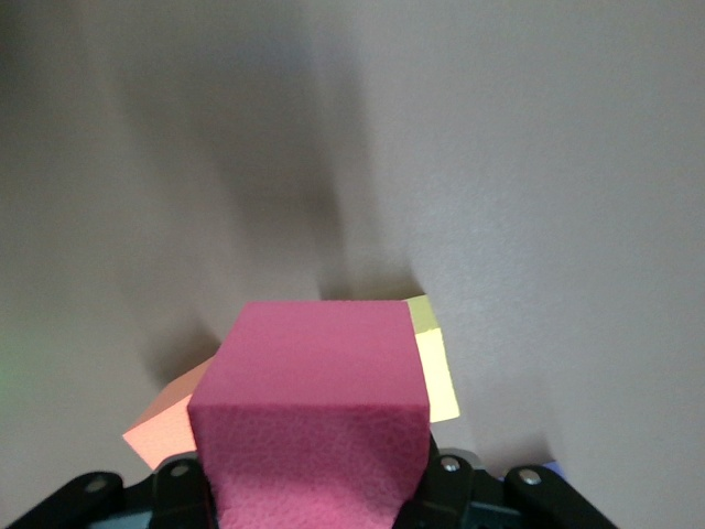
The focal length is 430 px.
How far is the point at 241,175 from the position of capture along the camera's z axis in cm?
27.7

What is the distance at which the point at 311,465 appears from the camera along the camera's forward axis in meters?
0.106

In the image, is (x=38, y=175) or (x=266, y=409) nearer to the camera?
(x=266, y=409)

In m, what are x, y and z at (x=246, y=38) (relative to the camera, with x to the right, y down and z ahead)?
(-0.066, -0.138, 0.256)

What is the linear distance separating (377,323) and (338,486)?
0.160 feet

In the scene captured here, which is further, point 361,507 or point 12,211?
point 12,211

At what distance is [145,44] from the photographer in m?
0.259

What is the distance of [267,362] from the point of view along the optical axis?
0.117 m

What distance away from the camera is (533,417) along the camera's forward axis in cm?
31.4

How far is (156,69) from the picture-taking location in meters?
0.263

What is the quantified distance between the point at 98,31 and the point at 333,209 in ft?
0.589

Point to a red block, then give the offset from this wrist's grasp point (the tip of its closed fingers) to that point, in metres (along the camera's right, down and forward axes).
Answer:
[314,413], offset (0.001, -0.025, -0.063)

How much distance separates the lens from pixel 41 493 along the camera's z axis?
1.155ft

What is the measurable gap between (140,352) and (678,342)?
384mm

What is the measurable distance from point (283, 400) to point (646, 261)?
0.914 feet

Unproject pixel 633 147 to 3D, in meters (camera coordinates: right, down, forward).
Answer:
(0.173, -0.074, 0.263)

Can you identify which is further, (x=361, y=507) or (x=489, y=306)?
(x=489, y=306)

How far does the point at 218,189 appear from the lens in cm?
28.0
